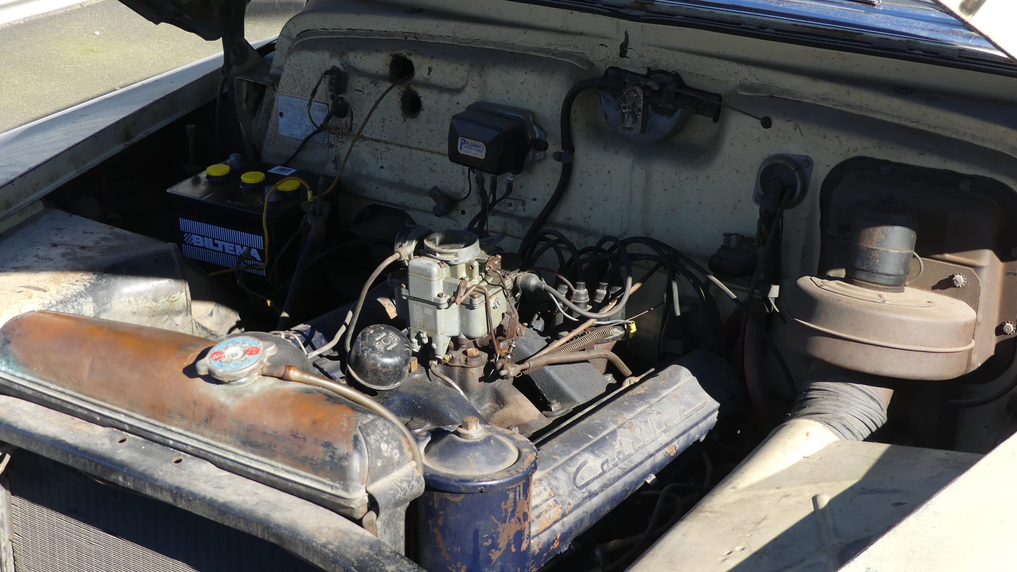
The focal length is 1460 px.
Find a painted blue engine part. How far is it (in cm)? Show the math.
Location: (623, 447)
Opposite edges: (530, 543), (725, 362)
Size in the image = √((725 - 530)² + (543 - 362)²) = 266 px
True size ≈ 35.9 cm
Depth = focal length × true size / size in the image = 1460 × 35.9 / 266 = 197.0 cm
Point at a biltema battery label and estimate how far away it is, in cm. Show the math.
Location: (222, 246)
Opposite edges: (181, 234), (264, 257)
Size in the image = √((264 - 181)² + (257 - 234)²) = 86 px
True size ≈ 14.0 cm
Depth = focal length × true size / size in the image = 1460 × 14.0 / 86 = 237.7 cm
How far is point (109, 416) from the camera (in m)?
1.779
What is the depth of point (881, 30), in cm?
200.3
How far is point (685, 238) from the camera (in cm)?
222.0
